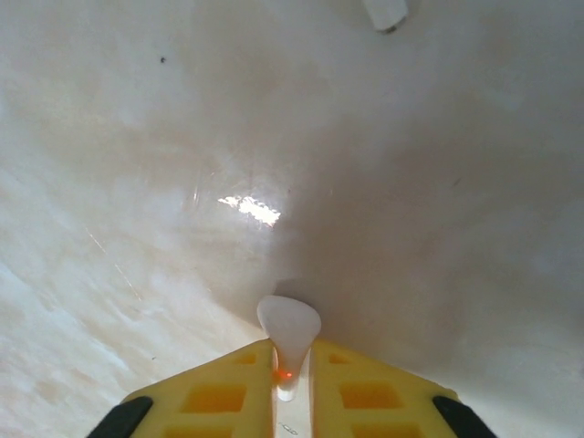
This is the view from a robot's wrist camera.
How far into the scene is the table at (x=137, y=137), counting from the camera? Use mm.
88mm
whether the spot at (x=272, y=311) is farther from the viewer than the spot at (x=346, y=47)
yes
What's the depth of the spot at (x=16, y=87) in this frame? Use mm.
93mm
